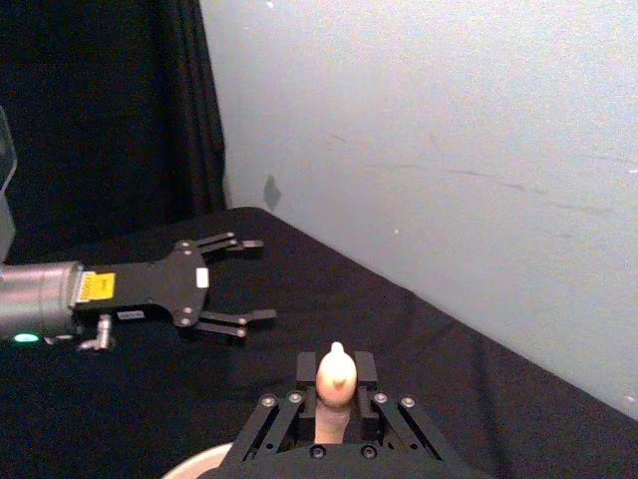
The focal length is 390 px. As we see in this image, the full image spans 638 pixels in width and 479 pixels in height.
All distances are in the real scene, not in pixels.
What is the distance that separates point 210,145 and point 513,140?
2.269 ft

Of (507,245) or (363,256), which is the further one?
(363,256)

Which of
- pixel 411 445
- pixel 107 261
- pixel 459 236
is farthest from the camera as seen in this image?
pixel 107 261

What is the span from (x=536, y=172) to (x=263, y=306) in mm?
350

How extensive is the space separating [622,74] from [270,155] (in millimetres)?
560

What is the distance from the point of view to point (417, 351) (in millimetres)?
428

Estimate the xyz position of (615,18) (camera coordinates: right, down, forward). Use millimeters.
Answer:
(216, -160, 282)

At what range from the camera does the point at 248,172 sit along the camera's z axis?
849 mm

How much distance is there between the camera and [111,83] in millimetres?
782

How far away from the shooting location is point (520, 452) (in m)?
0.318

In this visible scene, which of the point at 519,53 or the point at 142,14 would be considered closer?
the point at 519,53

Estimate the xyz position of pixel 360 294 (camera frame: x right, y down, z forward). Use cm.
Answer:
(5.9, 7.4, 53.2)

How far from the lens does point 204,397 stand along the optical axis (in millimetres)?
379

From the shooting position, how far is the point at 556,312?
0.379m

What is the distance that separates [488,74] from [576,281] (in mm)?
209

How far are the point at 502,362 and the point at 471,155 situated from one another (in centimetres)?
21.8

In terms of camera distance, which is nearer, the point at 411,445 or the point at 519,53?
the point at 411,445

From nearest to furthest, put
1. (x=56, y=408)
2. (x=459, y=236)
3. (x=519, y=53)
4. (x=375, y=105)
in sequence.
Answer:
(x=519, y=53) → (x=56, y=408) → (x=459, y=236) → (x=375, y=105)

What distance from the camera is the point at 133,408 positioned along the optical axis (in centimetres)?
36.8

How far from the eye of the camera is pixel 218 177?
37.18 inches

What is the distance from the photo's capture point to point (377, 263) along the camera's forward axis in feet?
1.908

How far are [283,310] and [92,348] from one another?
0.847ft

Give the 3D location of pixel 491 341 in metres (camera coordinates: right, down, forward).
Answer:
(0.194, 0.113, 0.433)
